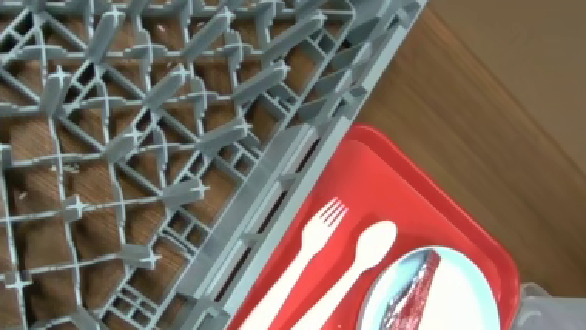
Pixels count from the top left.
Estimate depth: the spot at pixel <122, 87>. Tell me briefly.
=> Seen from the camera, the spot at pixel <122, 87> lies at a depth of 14.6 inches.
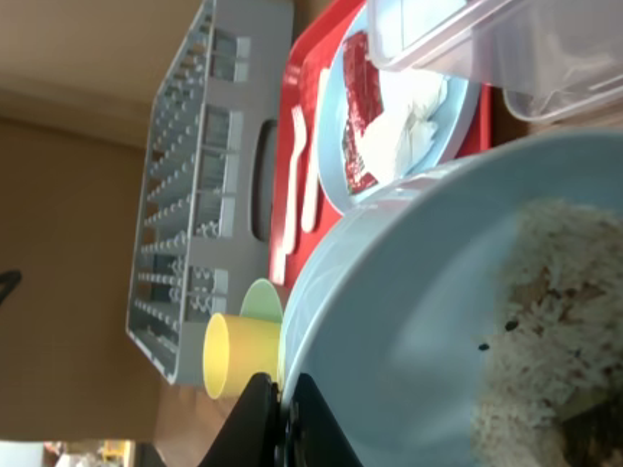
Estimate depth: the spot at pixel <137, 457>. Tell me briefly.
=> Seen from the camera, the spot at pixel <137, 457> lies at a depth of 65.5 inches.
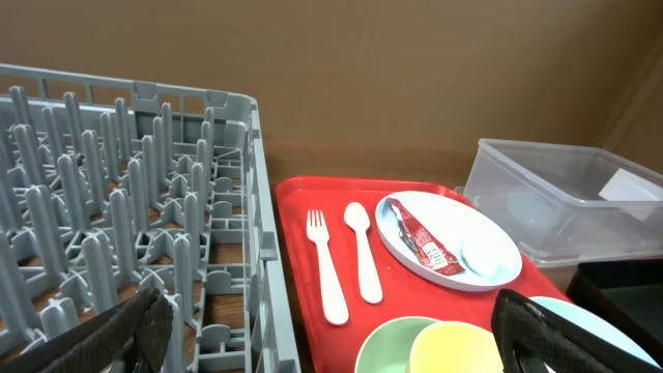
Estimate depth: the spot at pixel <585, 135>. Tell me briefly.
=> Seen from the camera, the spot at pixel <585, 135> lies at a depth of 33.6 inches.
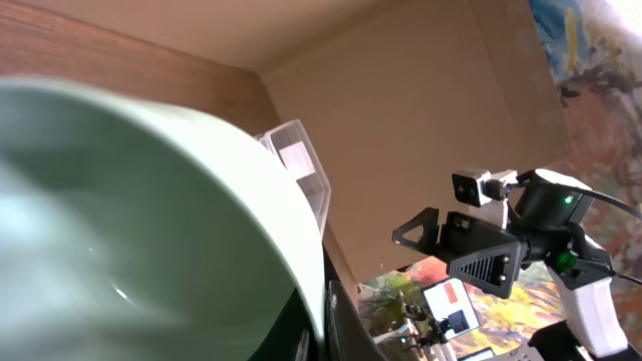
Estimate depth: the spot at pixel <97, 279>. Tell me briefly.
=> Seen from the camera, the spot at pixel <97, 279> lies at a depth of 5.0 inches.
